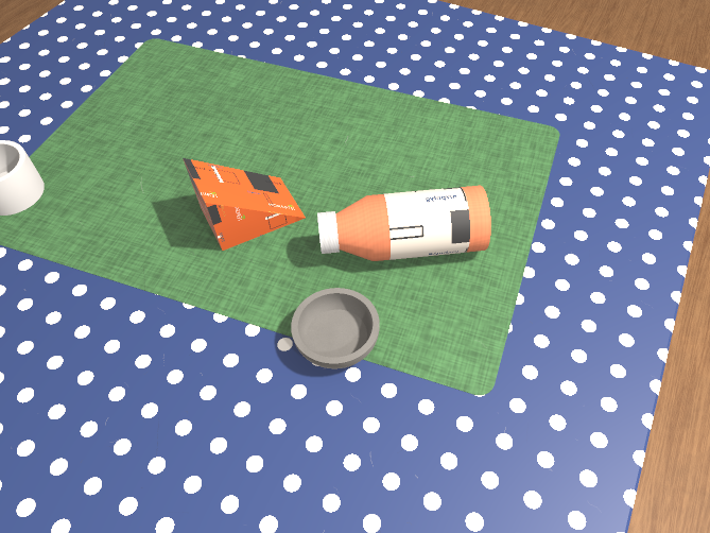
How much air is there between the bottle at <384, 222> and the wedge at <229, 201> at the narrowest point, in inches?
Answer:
1.2
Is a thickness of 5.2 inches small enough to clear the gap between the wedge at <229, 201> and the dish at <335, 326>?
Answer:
no
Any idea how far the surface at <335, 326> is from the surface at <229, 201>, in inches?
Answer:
4.7
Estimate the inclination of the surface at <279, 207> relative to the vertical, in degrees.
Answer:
53
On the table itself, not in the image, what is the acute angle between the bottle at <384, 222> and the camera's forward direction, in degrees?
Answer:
87
